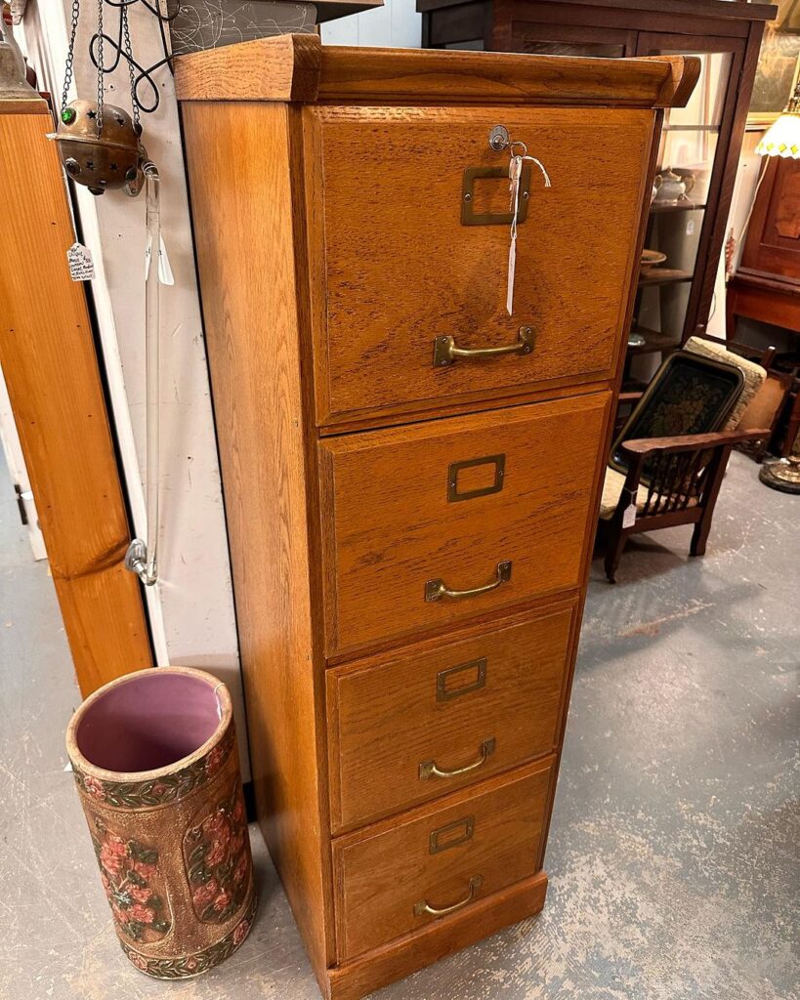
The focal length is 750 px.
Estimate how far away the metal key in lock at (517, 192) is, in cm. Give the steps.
Opposite edges: (493, 128), (512, 314)
Physical size ~ 20.6 cm
Apparent size = sqrt((512 - 493)**2 + (314 - 128)**2) = 187 px
Distance from the camera = focal length * physical size / apparent size = 750 * 20.6 / 187 = 82.6 cm
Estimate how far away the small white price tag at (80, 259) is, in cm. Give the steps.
Opposite edges: (76, 242), (83, 282)
Physical size ~ 6.4 cm
Apparent size = sqrt((83 - 76)**2 + (282 - 242)**2) = 41 px
Distance from the camera = focal length * physical size / apparent size = 750 * 6.4 / 41 = 117.1 cm
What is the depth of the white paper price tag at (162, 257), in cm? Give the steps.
Opposite edges: (151, 236), (164, 286)
Physical size ~ 7.5 cm
Apparent size = sqrt((164 - 151)**2 + (286 - 236)**2) = 52 px
Distance from the camera = focal length * physical size / apparent size = 750 * 7.5 / 52 = 108.2 cm
